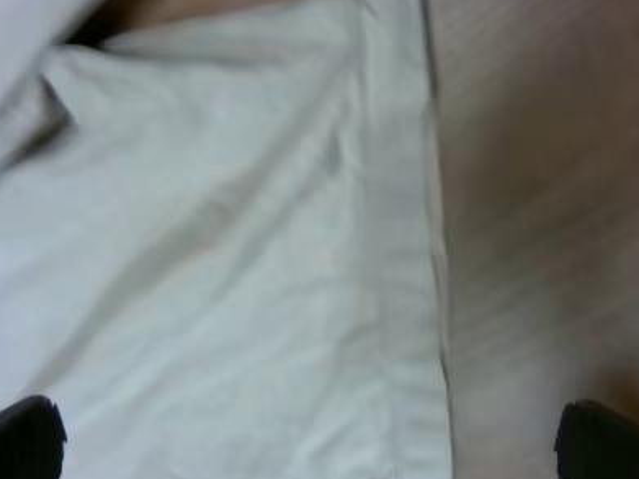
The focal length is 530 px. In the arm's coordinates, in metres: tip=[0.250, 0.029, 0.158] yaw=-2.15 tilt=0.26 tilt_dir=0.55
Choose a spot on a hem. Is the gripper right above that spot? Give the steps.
Hem: pixel (404, 236)
Where the gripper would land: (395, 198)
Gap right in the image ≈ 0.005 m
Gap up in the image ≈ -0.019 m
Image right, in the arm's axes = (cos(yaw), sin(yaw)) = (cos(-2.15), sin(-2.15)) = (-0.547, -0.837)
Image up, in the arm's axes = (-sin(yaw), cos(yaw)) = (0.837, -0.547)
Move = gap right × image right + gap up × image up = 0.005 × (-0.547, -0.837) + (-0.019) × (0.837, -0.547) = (-0.019, 0.006) m
New position = tip + move = (0.250, 0.029) + (-0.019, 0.006) = (0.231, 0.035) m
Length of the move = √((-0.019)² + 0.006²) = 0.01992 m
Lined up (within 0.02 m)? 0.01992 < 0.02, so yes
